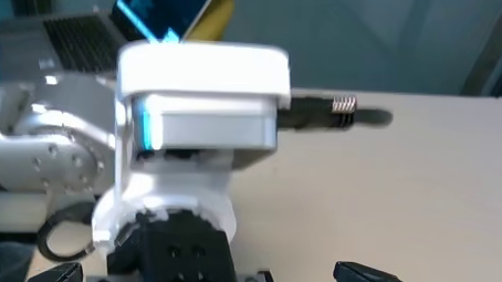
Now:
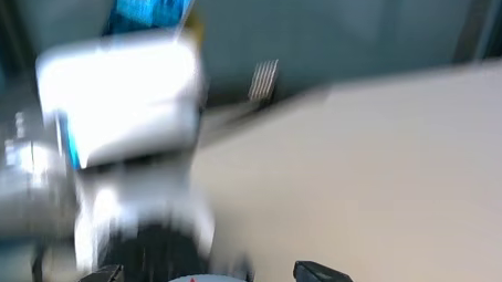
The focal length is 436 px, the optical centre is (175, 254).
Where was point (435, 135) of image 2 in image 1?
[440, 161]
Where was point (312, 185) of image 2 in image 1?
[315, 189]
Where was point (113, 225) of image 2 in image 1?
[141, 205]
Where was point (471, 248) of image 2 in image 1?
[457, 280]
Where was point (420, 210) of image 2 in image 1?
[415, 234]
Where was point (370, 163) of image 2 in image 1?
[375, 178]
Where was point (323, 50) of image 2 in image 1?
[342, 50]
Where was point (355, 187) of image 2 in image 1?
[357, 199]
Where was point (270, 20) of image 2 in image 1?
[297, 9]
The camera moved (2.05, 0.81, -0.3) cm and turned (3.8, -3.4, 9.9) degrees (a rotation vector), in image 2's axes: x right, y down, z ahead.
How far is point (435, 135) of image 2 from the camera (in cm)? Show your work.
Match in image 1: (440, 161)
Lens distortion: small
Without the rotation = (440, 161) rotated by (-3.8, 3.4, -9.9) degrees = (454, 141)
Disparity in x = 454 − 435 = 19 px
Pixels from centre = 454 − 175 = 279 px
Depth = (focal length × move right − pixels from centre × move ahead) / disparity = (436 × 2.05 − 279 × (-0.3)) / 19 = (893.8 − (-83.7)) / 19 = 977.5 / 19 = 51.4 cm
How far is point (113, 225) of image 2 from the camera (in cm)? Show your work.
Match in image 1: (141, 205)
Lens distortion: small
Without the rotation = (141, 205) rotated by (-3.8, 3.4, -9.9) degrees = (162, 238)
Disparity in x = 162 − 113 = 49 px
Pixels from centre = 162 − 175 = -13 px
Depth = (focal length × move right − pixels from centre × move ahead) / disparity = (436 × 2.05 − (-13) × (-0.3)) / 49 = (893.8 − 3.9) / 49 = 889.9 / 49 = 18.2 cm
